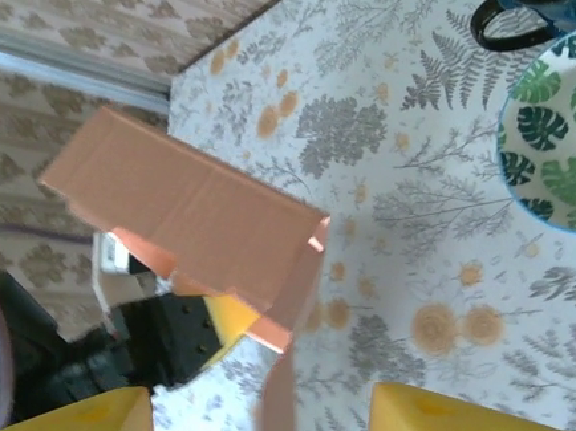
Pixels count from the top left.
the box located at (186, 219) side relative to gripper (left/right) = left
